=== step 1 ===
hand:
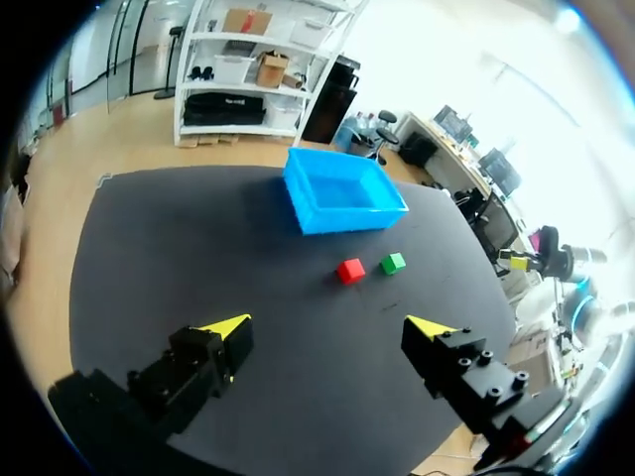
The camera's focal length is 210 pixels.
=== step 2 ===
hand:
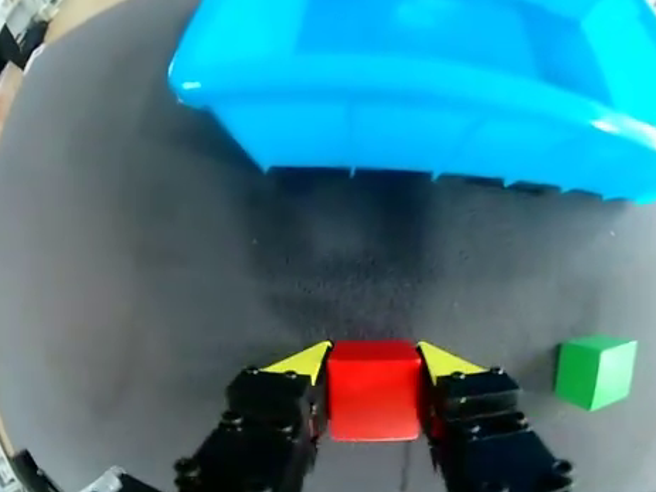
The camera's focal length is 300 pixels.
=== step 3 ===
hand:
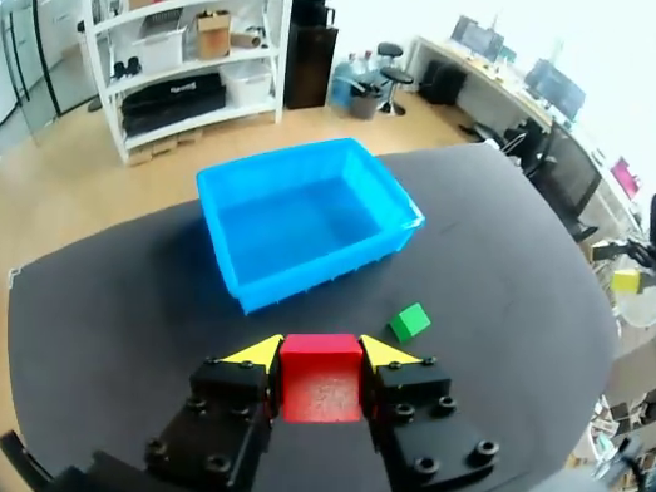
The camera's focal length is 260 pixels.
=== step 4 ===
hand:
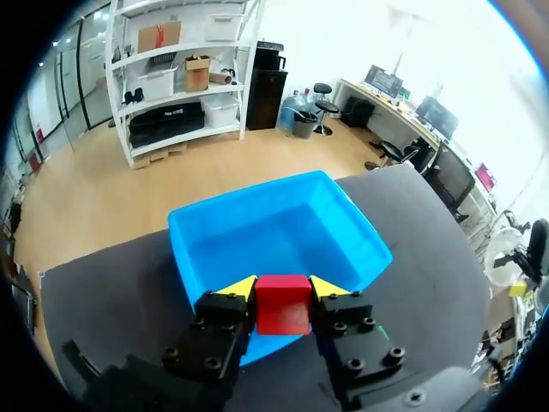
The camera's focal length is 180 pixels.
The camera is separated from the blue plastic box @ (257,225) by 26.3 cm.
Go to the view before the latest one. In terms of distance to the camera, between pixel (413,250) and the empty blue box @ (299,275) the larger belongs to pixel (413,250).
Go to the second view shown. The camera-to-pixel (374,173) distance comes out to 12.1 cm.
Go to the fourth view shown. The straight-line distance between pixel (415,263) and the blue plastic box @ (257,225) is 32.0 cm.
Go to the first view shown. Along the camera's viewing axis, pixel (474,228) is 150.9 cm out.
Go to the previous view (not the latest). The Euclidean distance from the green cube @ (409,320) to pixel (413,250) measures 12.1 cm.
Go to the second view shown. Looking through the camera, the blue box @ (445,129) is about 7.3 cm away.
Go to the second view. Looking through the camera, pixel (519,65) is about 11.7 cm away.
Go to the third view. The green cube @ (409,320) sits 26.7 cm from the camera.
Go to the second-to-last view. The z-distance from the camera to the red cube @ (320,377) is 9.5 cm.
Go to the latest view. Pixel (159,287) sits 18.1 cm from the camera.
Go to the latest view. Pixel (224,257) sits 22.2 cm from the camera.
